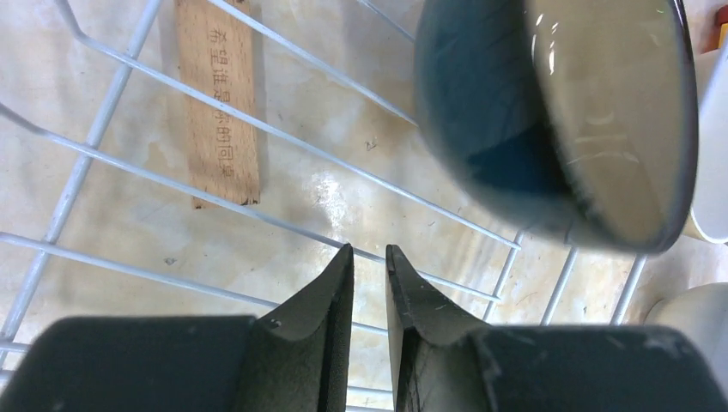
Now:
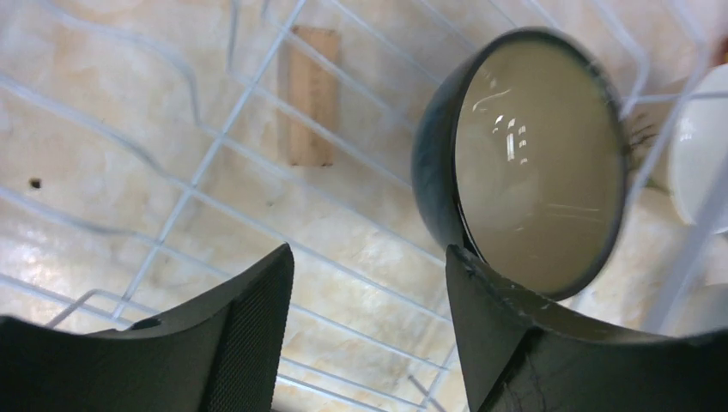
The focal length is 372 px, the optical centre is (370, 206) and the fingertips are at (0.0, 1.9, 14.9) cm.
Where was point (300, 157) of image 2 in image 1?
[206, 196]
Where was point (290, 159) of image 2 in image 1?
[192, 198]
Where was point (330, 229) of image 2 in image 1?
[265, 285]
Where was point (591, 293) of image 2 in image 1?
[583, 307]
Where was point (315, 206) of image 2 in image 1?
[238, 256]
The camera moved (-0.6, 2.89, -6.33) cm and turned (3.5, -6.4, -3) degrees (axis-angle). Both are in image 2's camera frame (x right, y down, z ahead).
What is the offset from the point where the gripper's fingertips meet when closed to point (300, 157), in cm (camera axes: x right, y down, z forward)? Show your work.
Same point in image 1: (206, 196)
Lens distortion: small
Without the rotation = (206, 196) rotated by (-3.5, 6.4, 3) degrees = (254, 212)
Disparity in y = 212 - 157 = 55 px
Pixels from centre = 212 - 206 = 6 px
Depth = (focal length · move down - pixels from centre · move ahead) / disparity = (372 · 2.89 - 6 · (-6.33)) / 55 = (1075.08 - (-37.98)) / 55 = 1113.06 / 55 = 20.2 cm
Right of the camera = (x - centre x) · depth / focal length = (300 - 370) · 20.2 / 372 = -3.8 cm
Down from the camera = (y - centre y) · depth / focal length = (157 - 206) · 20.2 / 372 = -2.7 cm
Offset = (right, down, depth) - fingertips = (-3.8, -2.7, 20.2) - (0.0, 1.9, 14.9) = (-3.8, -4.6, 5.3) cm
Between the fingers? no
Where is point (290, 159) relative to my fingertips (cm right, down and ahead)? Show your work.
Same point in image 1: (192, 198)
Lens distortion: small
Without the rotation = (192, 198) rotated by (-3.5, 6.4, 3) degrees = (241, 213)
Disparity in y = 213 - 159 = 54 px
Pixels from centre = 213 - 206 = 7 px
Depth = (focal length · move down - pixels from centre · move ahead) / disparity = (372 · 2.89 - 7 · (-6.33)) / 54 = (1075.08 - (-44.31)) / 54 = 1119.39 / 54 = 20.7 cm
Right of the camera = (x - centre x) · depth / focal length = (290 - 370) · 20.7 / 372 = -4.5 cm
Down from the camera = (y - centre y) · depth / focal length = (159 - 206) · 20.7 / 372 = -2.6 cm
Offset = (right, down, depth) - fingertips = (-4.5, -2.6, 20.7) - (0.0, 1.9, 14.9) = (-4.5, -4.5, 5.8) cm
Between the fingers? no
